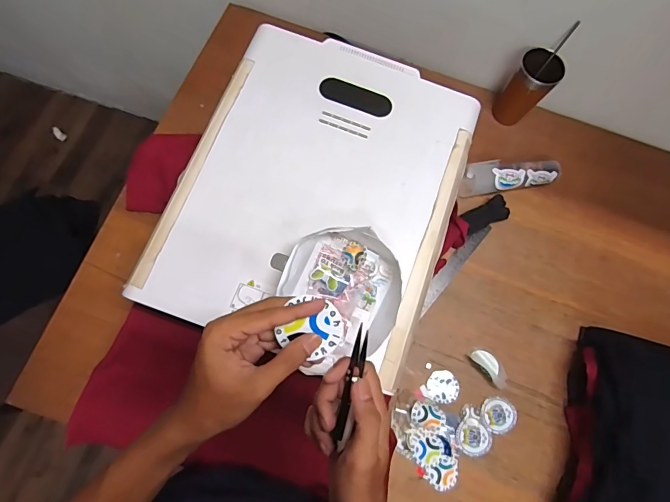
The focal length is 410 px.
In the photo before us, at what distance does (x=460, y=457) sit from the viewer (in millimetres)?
688

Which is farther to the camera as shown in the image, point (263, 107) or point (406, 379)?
point (406, 379)

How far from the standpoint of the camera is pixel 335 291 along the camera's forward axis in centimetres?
56.7

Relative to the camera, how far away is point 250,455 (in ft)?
2.298

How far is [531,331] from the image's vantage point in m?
0.757

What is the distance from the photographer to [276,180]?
0.617 metres

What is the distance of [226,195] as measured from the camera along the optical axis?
60.4cm

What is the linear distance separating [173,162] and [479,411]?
2.356 ft

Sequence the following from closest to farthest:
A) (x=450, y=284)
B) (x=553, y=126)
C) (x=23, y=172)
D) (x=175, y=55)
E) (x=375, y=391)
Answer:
(x=375, y=391), (x=450, y=284), (x=553, y=126), (x=23, y=172), (x=175, y=55)

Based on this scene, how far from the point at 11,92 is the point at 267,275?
177.2cm

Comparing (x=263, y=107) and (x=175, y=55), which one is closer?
(x=263, y=107)

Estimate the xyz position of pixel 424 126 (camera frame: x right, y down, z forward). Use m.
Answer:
(0.144, -0.201, 0.659)

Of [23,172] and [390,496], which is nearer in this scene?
[390,496]

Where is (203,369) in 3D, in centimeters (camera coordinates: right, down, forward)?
(-10.6, 9.6, 32.9)

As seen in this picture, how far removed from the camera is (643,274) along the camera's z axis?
32.10 inches

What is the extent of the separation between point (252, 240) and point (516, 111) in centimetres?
60.7

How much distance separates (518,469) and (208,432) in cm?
59.4

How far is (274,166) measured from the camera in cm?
62.5

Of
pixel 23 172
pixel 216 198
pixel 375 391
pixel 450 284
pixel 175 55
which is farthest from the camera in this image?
pixel 175 55

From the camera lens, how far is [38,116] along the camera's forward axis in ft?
5.391

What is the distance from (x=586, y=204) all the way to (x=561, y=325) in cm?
27.5

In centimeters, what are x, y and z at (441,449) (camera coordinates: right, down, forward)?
(17.9, 33.3, 68.7)

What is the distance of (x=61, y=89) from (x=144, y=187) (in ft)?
4.513
